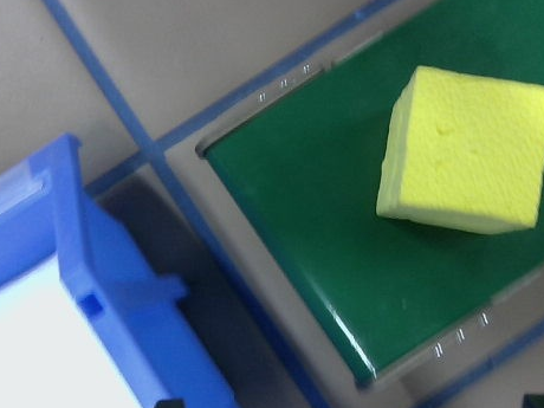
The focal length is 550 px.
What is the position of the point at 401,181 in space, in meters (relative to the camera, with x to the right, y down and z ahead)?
(0.056, -0.010, 0.234)

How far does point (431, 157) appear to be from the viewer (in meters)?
0.23

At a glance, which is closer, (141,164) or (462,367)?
(462,367)

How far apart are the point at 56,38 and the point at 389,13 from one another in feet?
0.73

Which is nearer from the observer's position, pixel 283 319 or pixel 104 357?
pixel 104 357

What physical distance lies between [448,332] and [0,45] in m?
0.34

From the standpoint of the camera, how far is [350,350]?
27.7cm

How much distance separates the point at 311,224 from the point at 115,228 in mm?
126

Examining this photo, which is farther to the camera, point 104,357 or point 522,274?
point 104,357

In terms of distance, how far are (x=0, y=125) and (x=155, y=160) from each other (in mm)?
107

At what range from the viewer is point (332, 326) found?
279 millimetres

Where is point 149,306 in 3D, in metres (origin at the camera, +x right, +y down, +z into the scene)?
(-0.061, 0.051, 0.277)

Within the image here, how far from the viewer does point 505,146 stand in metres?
0.23

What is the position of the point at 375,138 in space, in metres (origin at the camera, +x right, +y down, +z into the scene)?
(0.054, -0.034, 0.283)

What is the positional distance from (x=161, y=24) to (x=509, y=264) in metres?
0.27

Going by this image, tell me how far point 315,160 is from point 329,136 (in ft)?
0.05

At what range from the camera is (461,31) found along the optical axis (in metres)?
0.28

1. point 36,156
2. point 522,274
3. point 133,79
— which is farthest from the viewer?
point 133,79

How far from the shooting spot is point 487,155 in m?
0.23

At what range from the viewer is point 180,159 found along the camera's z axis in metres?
0.36

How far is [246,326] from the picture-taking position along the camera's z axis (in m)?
0.35

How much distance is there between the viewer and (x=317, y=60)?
14.25 inches

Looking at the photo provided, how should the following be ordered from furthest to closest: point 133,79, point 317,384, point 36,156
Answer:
1. point 133,79
2. point 317,384
3. point 36,156
